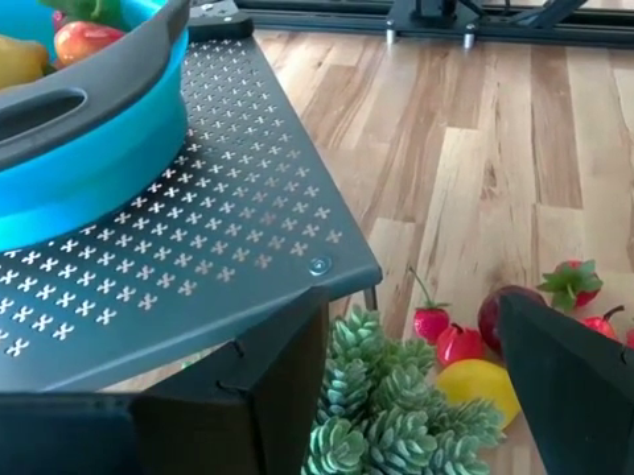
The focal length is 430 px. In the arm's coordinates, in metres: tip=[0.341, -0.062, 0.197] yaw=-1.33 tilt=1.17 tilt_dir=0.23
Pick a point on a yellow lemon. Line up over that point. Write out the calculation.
Yellow lemon: pixel (472, 380)
Where the gripper would land: (405, 409)
Error right in the picture ≈ 0.048 m
Error up in the picture ≈ 0.060 m
Picture right, in the arm's axes = (cos(yaw), sin(yaw)) = (cos(-1.33), sin(-1.33)) = (0.238, -0.971)
Picture up, in the arm's axes = (-sin(yaw), cos(yaw)) = (0.971, 0.238)
Move = error right · picture right + error up · picture up = 0.048 · (0.238, -0.971) + 0.060 · (0.971, 0.238) = (0.070, -0.032) m
Goal = tip + move = (0.341, -0.062) + (0.070, -0.032) = (0.411, -0.094) m
Distance to move = √(0.070² + (-0.032)²) = 0.077 m
Lined up before the move (within 0.02 m)? 0.077 ≥ 0.02, so no
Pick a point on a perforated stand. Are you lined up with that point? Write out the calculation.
Perforated stand: pixel (85, 309)
Where the gripper would land: (405, 409)
Error right in the picture ≈ -0.130 m
Error up in the picture ≈ 0.042 m
Picture right, in the arm's axes = (cos(yaw), sin(yaw)) = (cos(-1.33), sin(-1.33)) = (0.238, -0.971)
Picture up, in the arm's axes = (-sin(yaw), cos(yaw)) = (0.971, 0.238)
Move = error right · picture right + error up · picture up = -0.130 · (0.238, -0.971) + 0.042 · (0.971, 0.238) = (0.010, 0.136) m
Goal = tip + move = (0.341, -0.062) + (0.010, 0.136) = (0.351, 0.074) m
Distance to move = √(0.010² + 0.136²) = 0.136 m
Lined up (within 0.02 m)? 0.136 ≥ 0.02, so no
